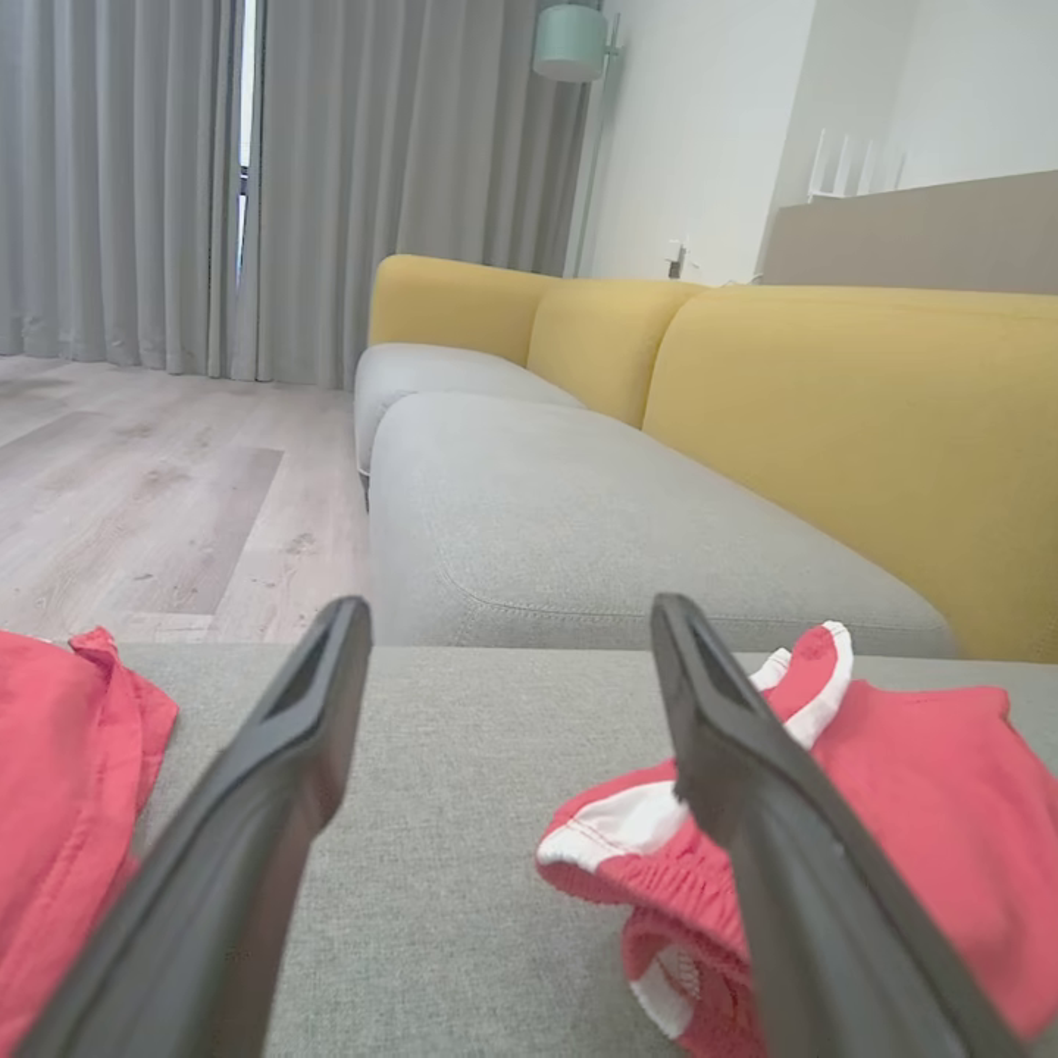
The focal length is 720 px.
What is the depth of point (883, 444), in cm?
92.3
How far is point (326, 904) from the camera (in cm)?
23.4
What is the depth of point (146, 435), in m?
2.19
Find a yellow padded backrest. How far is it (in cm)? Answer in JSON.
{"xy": [1057, 450], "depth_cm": 69.8}
